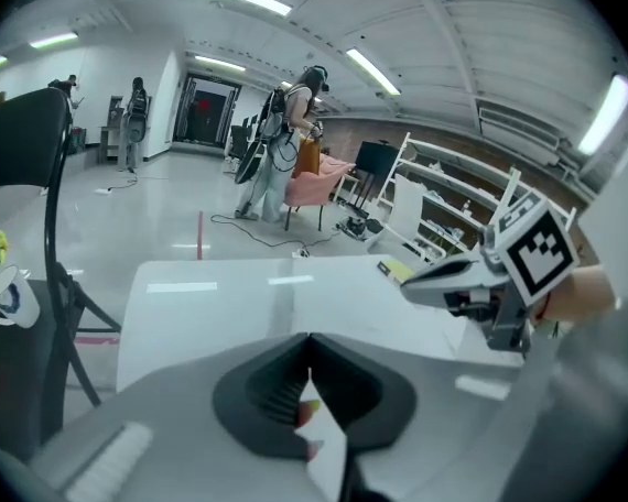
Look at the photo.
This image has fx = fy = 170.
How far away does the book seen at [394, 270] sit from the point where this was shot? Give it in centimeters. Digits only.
64.2
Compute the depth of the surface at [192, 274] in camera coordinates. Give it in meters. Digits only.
0.296
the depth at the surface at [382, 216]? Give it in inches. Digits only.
137.0
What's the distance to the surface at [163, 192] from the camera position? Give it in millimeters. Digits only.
1440
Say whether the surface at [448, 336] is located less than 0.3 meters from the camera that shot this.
No.
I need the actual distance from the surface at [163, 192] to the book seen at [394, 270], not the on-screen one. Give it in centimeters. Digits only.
233.6
